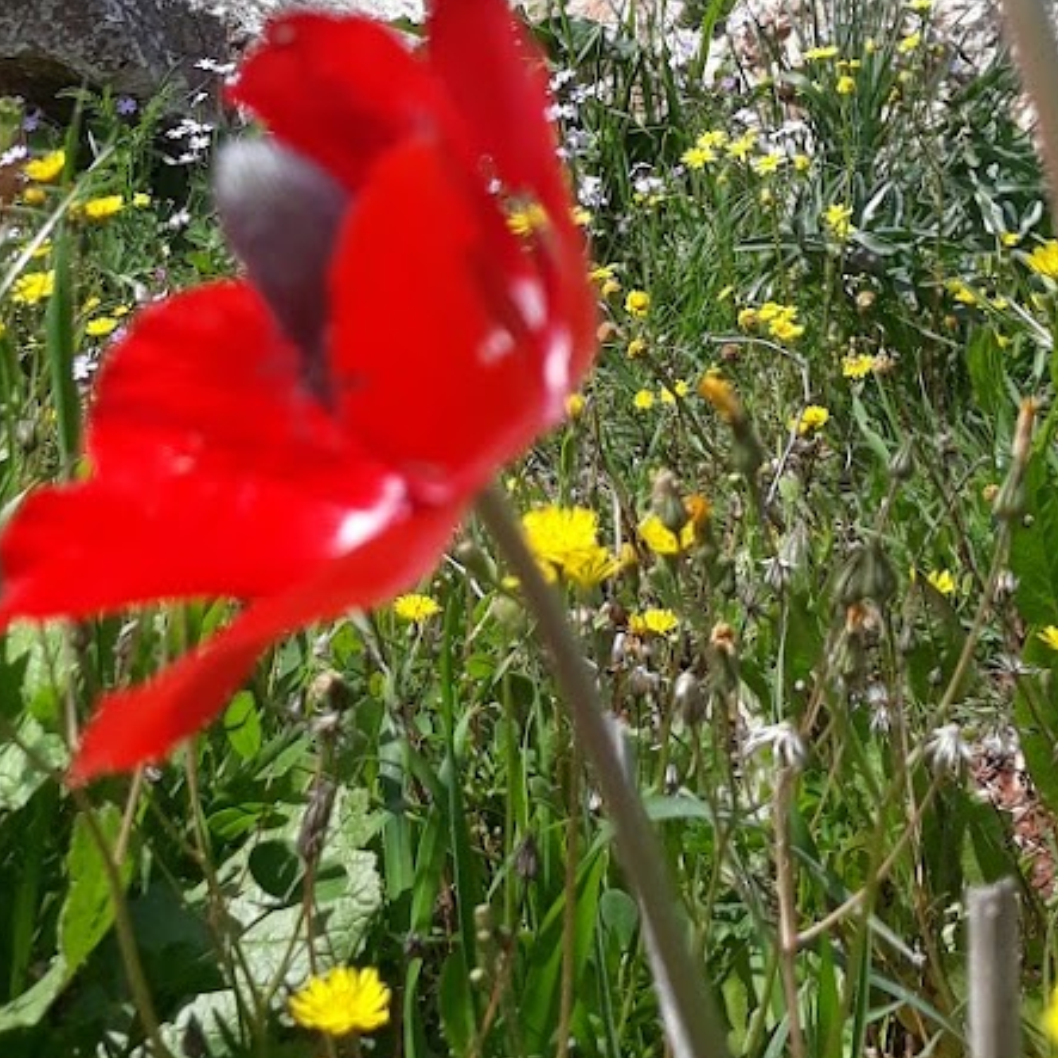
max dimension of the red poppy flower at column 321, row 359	7.6 cm.
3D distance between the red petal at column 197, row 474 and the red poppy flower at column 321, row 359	1.5 cm.
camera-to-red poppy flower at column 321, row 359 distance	28.1 cm.
